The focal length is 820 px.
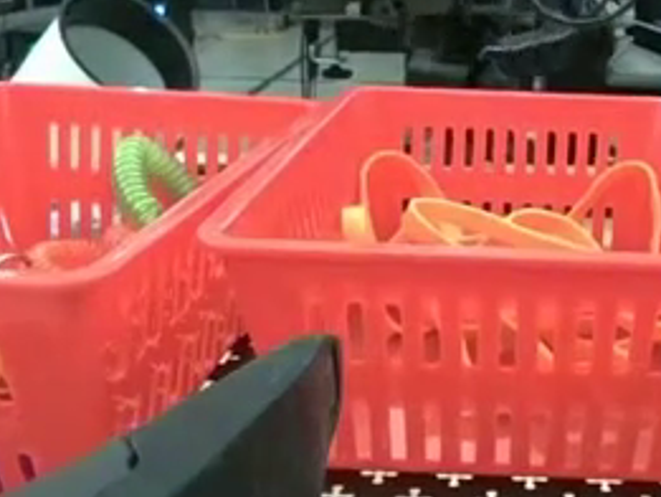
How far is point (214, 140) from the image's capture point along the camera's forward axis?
27.5 cm

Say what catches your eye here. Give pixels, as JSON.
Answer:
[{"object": "orange bands", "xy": [492, 221]}, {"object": "green ring", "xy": [138, 171]}]

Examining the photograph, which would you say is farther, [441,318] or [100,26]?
[100,26]

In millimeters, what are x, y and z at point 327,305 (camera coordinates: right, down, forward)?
(0, 10, 153)

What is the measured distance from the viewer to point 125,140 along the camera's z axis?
263mm

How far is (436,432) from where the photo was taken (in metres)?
0.168

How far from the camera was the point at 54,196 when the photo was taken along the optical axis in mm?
289

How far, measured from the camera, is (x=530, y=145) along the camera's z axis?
270 mm

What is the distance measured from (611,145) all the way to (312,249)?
155mm

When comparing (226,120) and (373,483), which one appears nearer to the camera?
(373,483)

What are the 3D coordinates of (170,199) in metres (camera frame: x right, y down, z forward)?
(-0.048, -0.016, 0.271)

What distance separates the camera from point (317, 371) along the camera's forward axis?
0.098 meters

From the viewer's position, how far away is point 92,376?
0.147m

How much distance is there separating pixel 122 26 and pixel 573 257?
1.994 ft

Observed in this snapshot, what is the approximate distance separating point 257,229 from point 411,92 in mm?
113

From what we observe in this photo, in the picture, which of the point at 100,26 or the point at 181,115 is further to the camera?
the point at 100,26

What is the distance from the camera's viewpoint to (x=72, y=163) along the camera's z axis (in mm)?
286
